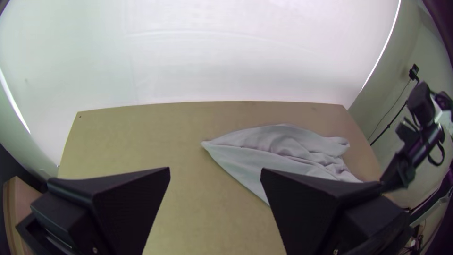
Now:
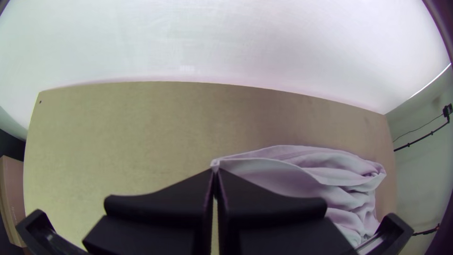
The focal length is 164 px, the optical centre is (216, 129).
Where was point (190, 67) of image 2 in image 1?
[177, 95]
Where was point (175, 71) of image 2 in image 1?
[169, 98]
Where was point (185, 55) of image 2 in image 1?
[174, 87]
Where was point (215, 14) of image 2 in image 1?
[185, 64]
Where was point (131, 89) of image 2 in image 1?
[146, 107]
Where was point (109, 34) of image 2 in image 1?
[135, 76]
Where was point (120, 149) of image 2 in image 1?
[142, 134]
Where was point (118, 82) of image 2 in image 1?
[138, 105]
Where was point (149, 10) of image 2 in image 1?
[156, 64]
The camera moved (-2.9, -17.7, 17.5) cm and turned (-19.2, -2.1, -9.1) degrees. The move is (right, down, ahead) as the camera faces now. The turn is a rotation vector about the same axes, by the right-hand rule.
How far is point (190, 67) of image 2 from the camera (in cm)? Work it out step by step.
Same point in image 1: (177, 95)
Lens distortion: small
Without the rotation = (177, 95) rotated by (19.2, 2.1, 9.1) degrees = (190, 25)
Disparity in y = 25 − 67 = -42 px
Pixels from centre = 25 − 129 = -104 px
Depth = (focal length × move down − pixels from centre × move ahead) / disparity = (164 × (-17.7) − (-104) × 17.5) / (-42) = (-2902.8 − (-1820)) / (-42) = -1082.8 / (-42) = 25.8 cm
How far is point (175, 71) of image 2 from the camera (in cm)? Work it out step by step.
Same point in image 1: (169, 98)
Lens distortion: small
Without the rotation = (169, 98) rotated by (19.2, 2.1, 9.1) degrees = (180, 28)
Disparity in y = 28 − 71 = -43 px
Pixels from centre = 28 − 129 = -101 px
Depth = (focal length × move down − pixels from centre × move ahead) / disparity = (164 × (-17.7) − (-101) × 17.5) / (-43) = (-2902.8 − (-1767.5)) / (-43) = -1135.3 / (-43) = 26.4 cm
